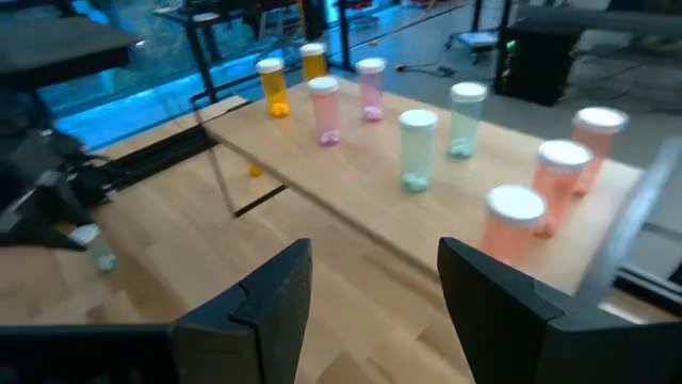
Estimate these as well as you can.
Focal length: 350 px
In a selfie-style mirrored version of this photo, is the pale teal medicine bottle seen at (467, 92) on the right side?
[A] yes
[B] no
B
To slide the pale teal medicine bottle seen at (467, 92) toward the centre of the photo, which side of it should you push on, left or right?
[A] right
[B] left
A
